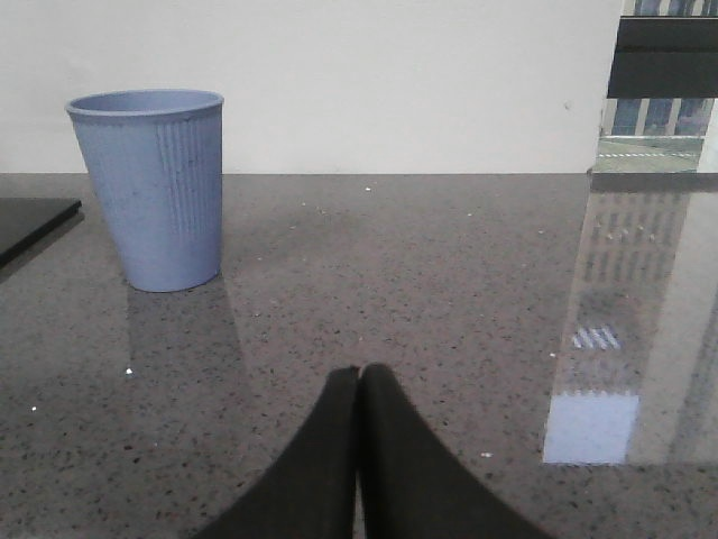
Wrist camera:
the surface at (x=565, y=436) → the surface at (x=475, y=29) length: 40.0 centimetres
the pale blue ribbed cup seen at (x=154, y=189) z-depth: 29.5 centimetres
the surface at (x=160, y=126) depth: 28.0 centimetres
